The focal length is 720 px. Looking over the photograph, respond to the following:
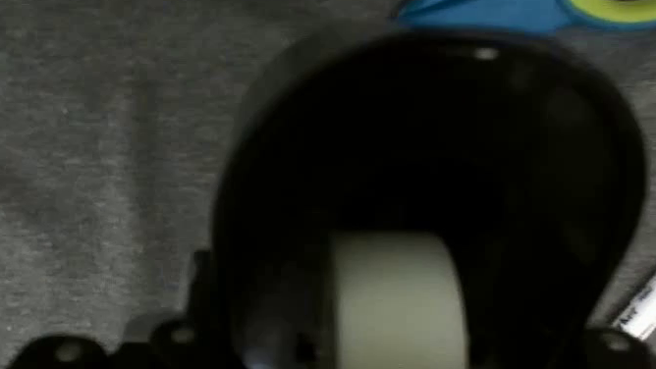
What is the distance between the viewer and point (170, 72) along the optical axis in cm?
20.8

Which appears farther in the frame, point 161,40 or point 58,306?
point 58,306

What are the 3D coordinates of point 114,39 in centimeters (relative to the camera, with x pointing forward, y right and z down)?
(20.1, -6.1, -4.2)

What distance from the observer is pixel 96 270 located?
0.751ft

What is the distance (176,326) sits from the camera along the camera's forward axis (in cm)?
12.2

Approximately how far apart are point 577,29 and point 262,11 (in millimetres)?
93

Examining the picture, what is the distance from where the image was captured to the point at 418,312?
120mm

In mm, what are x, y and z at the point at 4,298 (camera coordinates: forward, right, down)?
(227, -108, 38)

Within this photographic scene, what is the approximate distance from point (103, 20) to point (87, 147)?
0.128 ft

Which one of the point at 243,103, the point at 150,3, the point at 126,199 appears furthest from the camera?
the point at 126,199

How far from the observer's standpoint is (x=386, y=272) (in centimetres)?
12.3

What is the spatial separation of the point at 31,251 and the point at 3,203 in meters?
0.019

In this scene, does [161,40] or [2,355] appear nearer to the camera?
[161,40]

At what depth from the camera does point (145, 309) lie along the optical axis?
23.8 cm

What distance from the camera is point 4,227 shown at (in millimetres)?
217

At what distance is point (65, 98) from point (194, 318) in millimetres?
106

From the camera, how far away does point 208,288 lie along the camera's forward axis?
141 mm

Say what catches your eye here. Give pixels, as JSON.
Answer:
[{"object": "black bowl", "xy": [512, 155]}]
